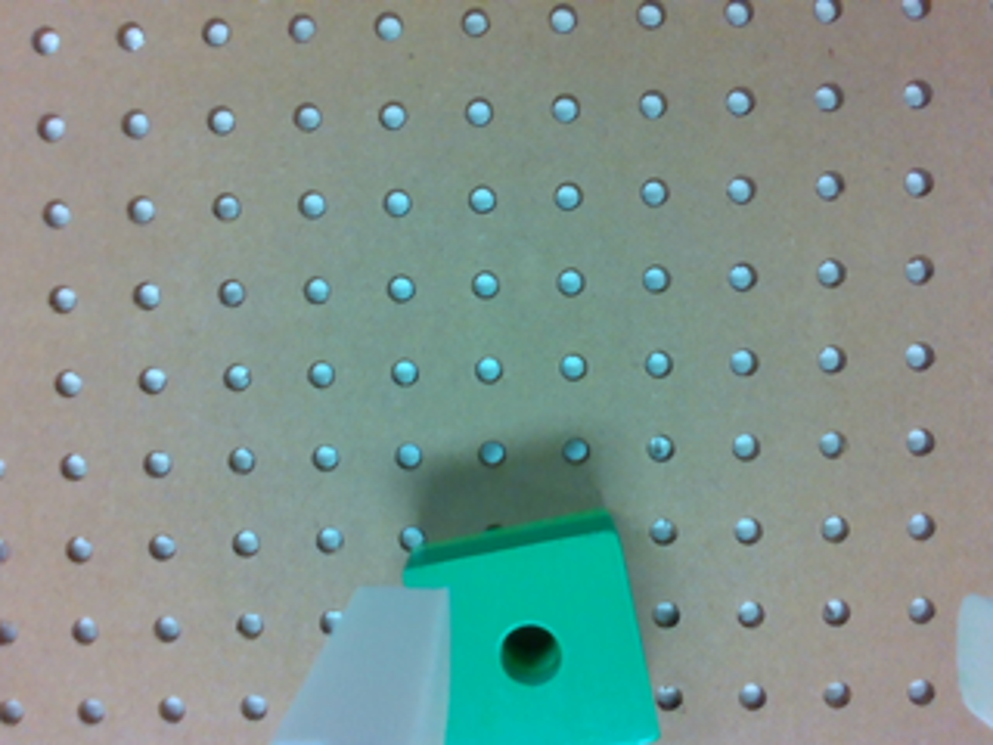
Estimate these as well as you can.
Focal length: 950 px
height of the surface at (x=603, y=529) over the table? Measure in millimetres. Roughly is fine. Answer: Roughly 27 mm.
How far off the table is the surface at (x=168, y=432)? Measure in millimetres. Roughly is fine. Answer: Roughly 0 mm.
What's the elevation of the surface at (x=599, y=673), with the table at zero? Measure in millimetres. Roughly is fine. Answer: Roughly 30 mm.
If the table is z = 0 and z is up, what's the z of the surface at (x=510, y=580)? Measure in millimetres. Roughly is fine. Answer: Roughly 30 mm.
